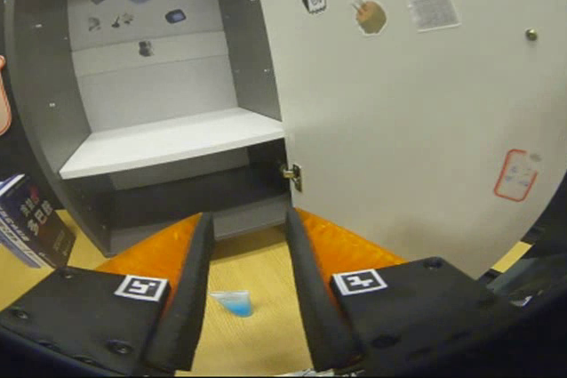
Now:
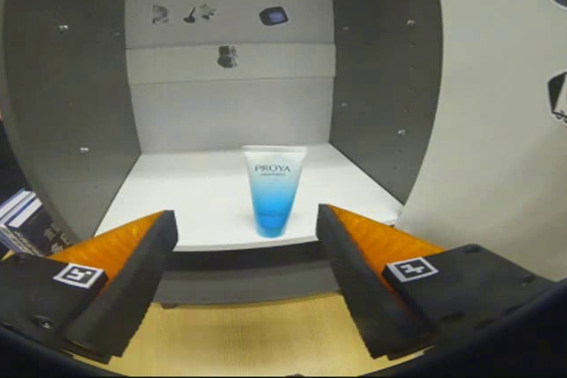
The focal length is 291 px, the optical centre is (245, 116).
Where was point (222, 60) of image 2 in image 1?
[142, 52]
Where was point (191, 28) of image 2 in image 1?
[117, 31]
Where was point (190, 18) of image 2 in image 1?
[116, 24]
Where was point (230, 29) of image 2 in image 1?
[145, 29]
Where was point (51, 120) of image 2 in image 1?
[35, 76]
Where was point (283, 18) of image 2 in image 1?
[182, 17]
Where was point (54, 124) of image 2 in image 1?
[37, 79]
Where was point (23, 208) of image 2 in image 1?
[5, 186]
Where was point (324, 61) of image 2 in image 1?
[218, 44]
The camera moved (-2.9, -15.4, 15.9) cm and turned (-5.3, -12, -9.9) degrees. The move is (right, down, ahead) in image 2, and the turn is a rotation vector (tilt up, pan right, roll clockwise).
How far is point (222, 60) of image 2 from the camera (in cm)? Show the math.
Match in image 1: (142, 52)
Lens distortion: too large to triangulate
Depth by eye ~ 52.3 cm
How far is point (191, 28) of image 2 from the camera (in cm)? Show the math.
Match in image 1: (117, 31)
Lens distortion: too large to triangulate
Depth by eye ~ 50.0 cm
